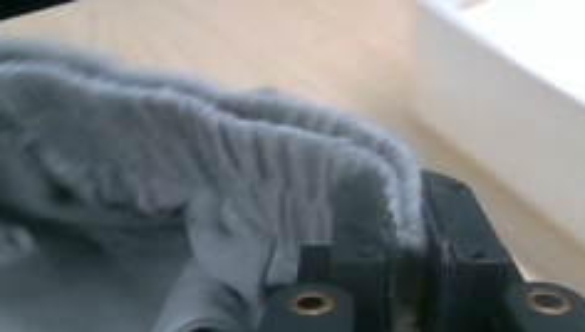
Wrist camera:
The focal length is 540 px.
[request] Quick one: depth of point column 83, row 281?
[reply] Around 0.219 m
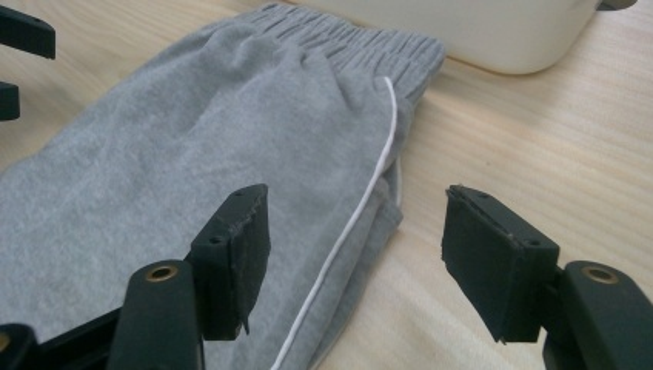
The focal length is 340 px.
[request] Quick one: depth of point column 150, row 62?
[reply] Around 0.221 m
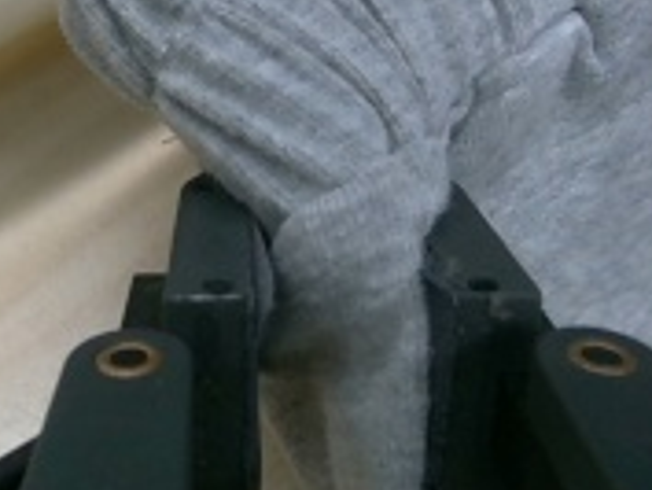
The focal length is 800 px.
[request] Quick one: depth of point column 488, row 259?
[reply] Around 0.085 m
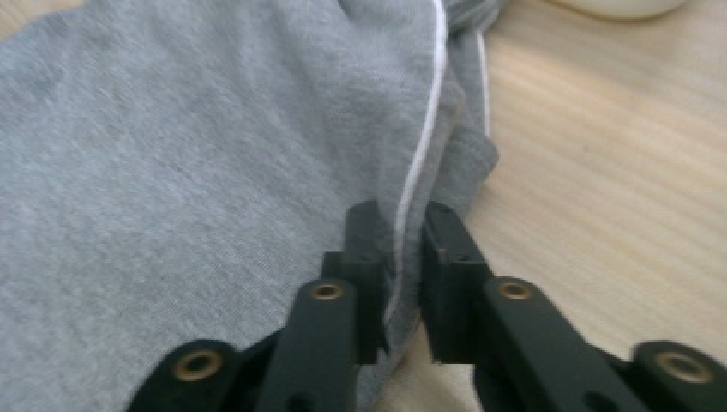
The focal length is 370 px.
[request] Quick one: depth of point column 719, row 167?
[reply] Around 0.130 m
